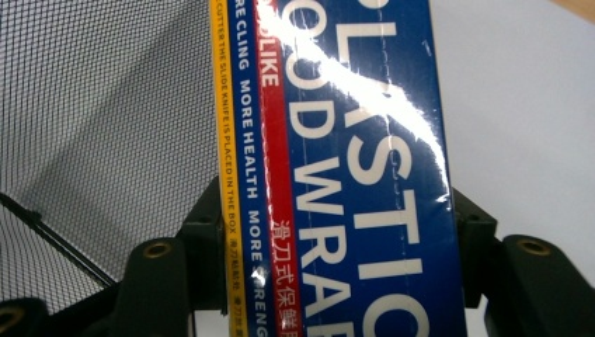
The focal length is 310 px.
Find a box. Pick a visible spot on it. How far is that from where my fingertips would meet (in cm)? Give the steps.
Where the fingertips would meet: at (321, 186), depth ≈ 11.2 cm
Box: at (341, 233), depth ≈ 7.2 cm
Forward = object depth - fingertip depth = 7.2 - 11.2 = -4.0 cm
Right of the fingertips ≈ 0.2 cm
Down from the fingertips ≈ 0.9 cm
Straight-line distance = sqrt(forward^2 + right^2 + down^2) = sqrt((-4.0)^2 + 0.2^2 + 0.9^2) = 4.1 cm
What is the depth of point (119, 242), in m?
0.23
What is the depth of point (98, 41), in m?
0.26
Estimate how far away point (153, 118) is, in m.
0.25
